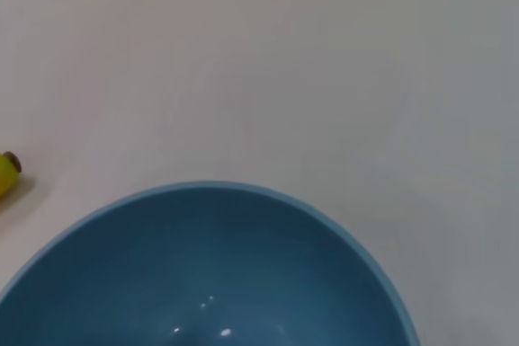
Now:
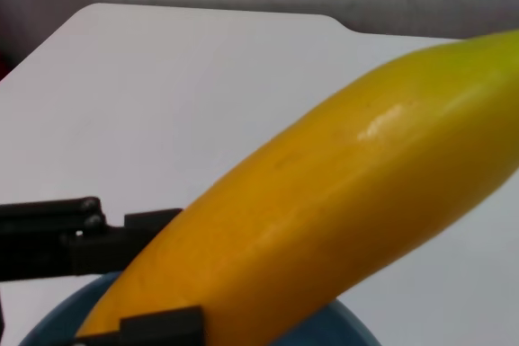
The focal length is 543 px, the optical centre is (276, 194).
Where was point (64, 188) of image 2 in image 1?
out of view
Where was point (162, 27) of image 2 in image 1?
out of view
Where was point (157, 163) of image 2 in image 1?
out of view
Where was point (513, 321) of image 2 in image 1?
[262, 127]
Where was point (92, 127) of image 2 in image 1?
out of view
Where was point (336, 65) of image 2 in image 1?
out of view
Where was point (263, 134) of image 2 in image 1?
out of view
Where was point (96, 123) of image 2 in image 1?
out of view
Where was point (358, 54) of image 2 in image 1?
out of view
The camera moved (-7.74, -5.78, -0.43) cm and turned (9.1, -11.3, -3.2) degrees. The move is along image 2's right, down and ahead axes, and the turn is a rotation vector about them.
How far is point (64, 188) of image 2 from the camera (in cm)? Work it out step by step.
Same point in image 1: out of view, so can't triangulate
Estimated depth ≈ 46.0 cm
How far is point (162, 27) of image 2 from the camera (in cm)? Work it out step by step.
Same point in image 1: out of view, so can't triangulate
Estimated depth ≈ 58.5 cm
